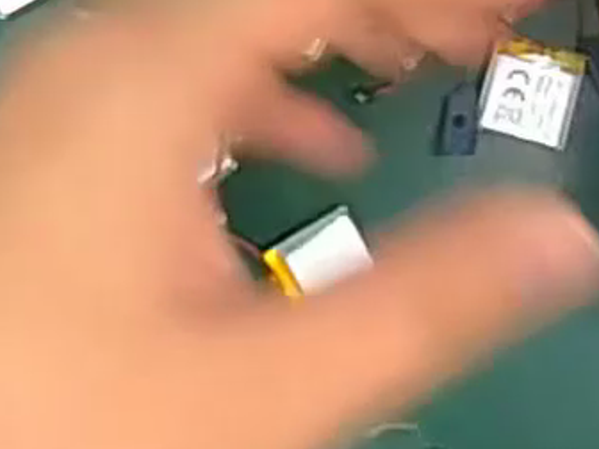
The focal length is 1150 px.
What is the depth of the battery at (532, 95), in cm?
26.7
